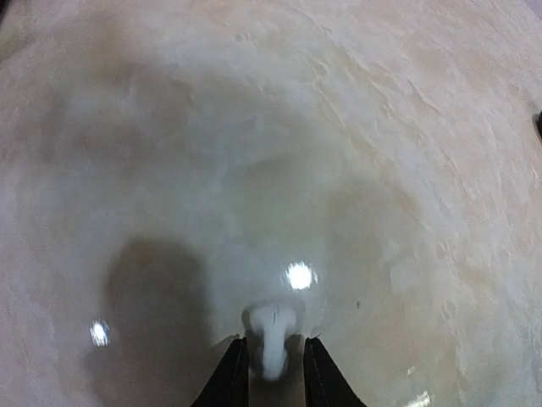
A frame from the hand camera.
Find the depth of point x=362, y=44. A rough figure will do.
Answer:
6 in
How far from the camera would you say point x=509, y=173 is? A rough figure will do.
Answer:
6 in
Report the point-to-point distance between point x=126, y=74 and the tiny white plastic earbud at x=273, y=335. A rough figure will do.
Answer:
5 in
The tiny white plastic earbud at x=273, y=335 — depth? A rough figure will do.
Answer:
4 in
